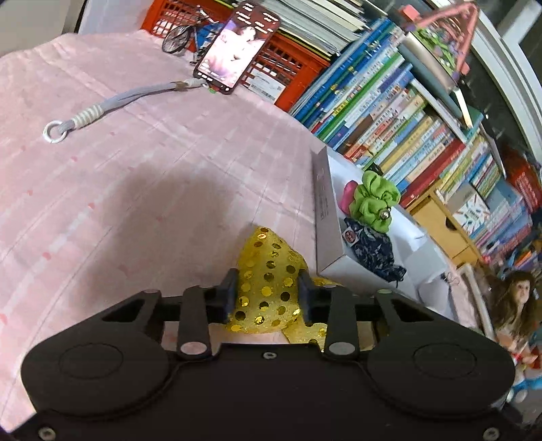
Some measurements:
Find the depth of the white box at (330,234). Answer: 24 cm or so.
At what distance from the camera does point (394,77) appear? Answer: Estimated at 41 cm.
Please tell me the depth of the green scrunchie at (374,200) as seen from the camera. Answer: I'd estimate 29 cm.
In terms of distance from the camera, by what margin does point (288,32) exceed the yellow sequined fabric at (267,271)? Answer: The gap is 20 cm.
Depth reading at point (238,211)? Answer: The depth is 22 cm.
how far away is point (416,86) from the camera in this shot Answer: Its depth is about 41 cm.
How far is point (227,16) from me, looking through this camera? Answer: Roughly 34 cm from the viewpoint.
Is it the case that point (162,172) lies farther from the camera than point (245,94)? (Y/N) Answer: N
